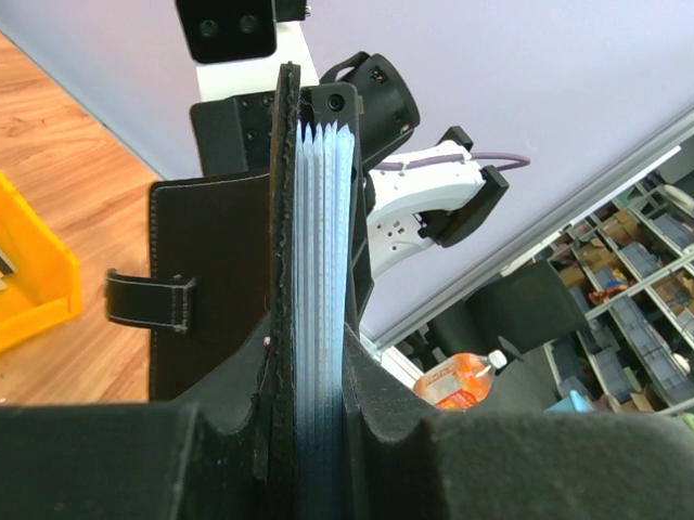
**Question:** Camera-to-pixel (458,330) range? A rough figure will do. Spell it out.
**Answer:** Two hundred sixty-one centimetres

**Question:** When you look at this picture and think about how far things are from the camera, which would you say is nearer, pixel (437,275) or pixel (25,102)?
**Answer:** Pixel (25,102)

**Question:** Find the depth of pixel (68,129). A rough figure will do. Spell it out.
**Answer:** Seventy-four centimetres

